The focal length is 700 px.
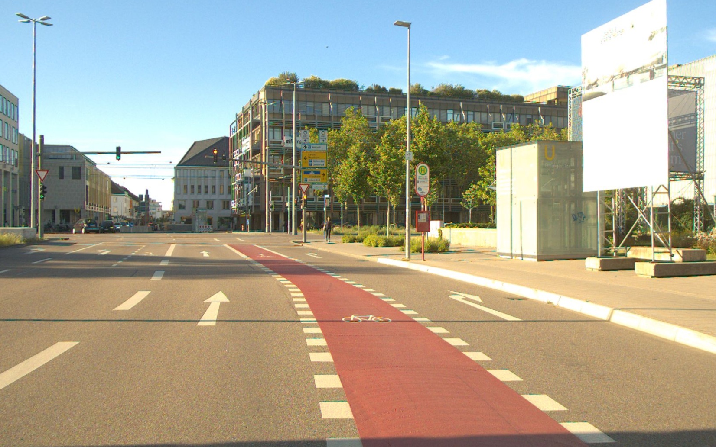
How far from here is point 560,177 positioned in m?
25.3

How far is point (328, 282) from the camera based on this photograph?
690 inches

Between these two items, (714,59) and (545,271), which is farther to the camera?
(714,59)

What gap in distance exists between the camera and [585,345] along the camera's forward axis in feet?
29.1

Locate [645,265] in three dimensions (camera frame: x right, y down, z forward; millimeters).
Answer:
(7630, 1057, 18387)

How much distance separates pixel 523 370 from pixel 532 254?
18759mm

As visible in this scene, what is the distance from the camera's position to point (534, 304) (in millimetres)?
13273

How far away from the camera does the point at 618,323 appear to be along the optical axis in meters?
11.0

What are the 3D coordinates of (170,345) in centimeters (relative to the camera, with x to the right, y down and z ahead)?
(-226, 140, 849)

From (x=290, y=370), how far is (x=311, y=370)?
218 mm

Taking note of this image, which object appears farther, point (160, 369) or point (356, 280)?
point (356, 280)

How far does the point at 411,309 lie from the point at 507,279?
5.16 m

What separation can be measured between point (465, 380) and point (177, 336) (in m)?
4.20

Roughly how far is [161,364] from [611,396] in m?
4.45

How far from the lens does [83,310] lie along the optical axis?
37.6 ft

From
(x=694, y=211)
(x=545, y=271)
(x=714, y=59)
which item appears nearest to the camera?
(x=545, y=271)

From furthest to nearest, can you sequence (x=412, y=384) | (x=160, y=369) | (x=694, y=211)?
(x=694, y=211), (x=160, y=369), (x=412, y=384)

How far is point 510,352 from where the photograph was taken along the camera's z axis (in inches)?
329

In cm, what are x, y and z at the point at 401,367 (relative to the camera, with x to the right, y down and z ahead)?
(46, 145, 736)

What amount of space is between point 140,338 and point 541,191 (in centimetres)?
1887

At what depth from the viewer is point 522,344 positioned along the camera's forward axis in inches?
350

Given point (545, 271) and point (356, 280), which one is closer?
point (356, 280)

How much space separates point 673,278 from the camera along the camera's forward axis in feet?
56.7
